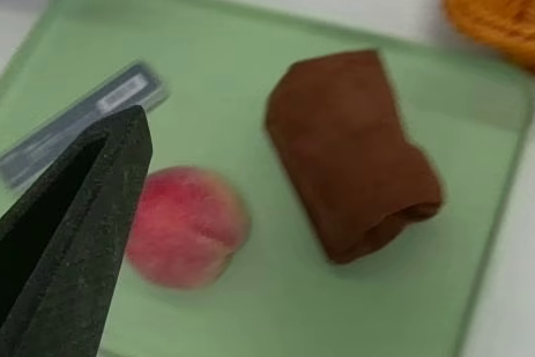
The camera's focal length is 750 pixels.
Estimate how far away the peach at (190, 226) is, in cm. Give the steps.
Real size ≈ 7.0 cm
Endpoints: (174, 289), (205, 170)
Size in pixels = √((205 − 174)² + (289 − 170)²) = 123 px
Depth = focal length × real size / size in pixels = 750 × 7.0 / 123 = 42.7 cm
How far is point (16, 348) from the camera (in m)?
0.074
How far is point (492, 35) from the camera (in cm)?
42.2
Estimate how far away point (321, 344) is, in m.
0.436
